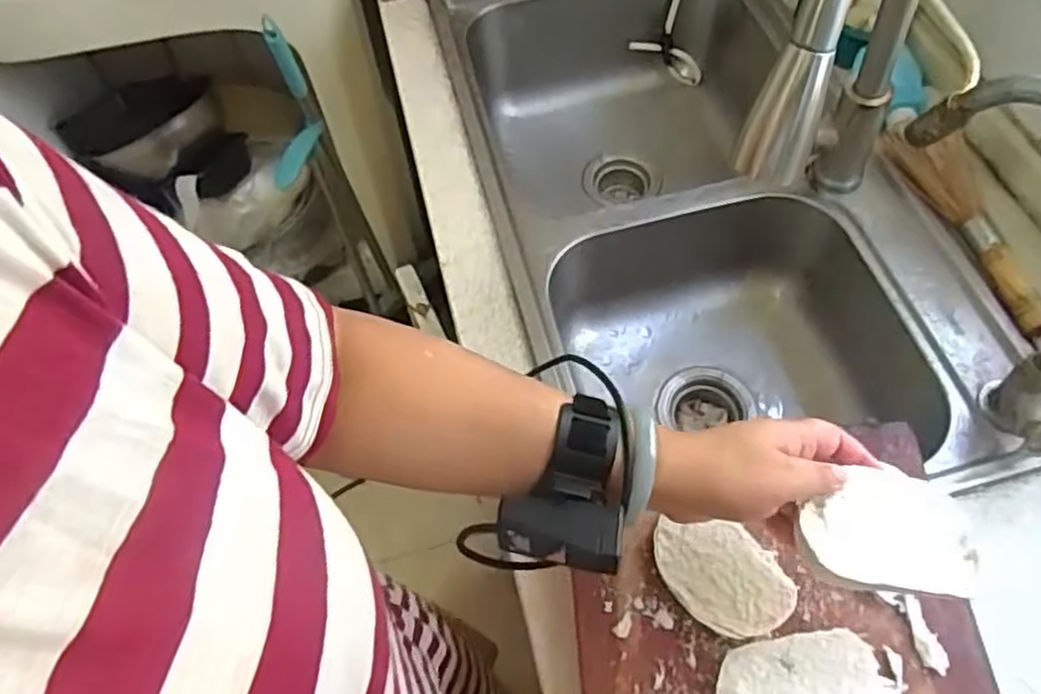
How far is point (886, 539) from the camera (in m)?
0.435
